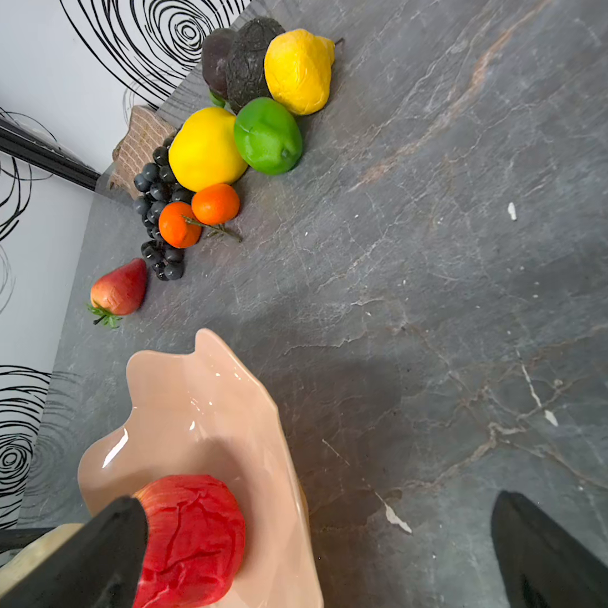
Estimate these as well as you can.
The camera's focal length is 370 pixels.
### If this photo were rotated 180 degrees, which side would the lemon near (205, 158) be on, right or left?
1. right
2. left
1. right

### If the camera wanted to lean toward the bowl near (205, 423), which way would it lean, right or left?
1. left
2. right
1. left

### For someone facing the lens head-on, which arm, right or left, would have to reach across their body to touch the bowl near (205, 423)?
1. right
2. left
2. left

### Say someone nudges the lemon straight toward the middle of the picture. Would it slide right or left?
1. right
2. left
1. right

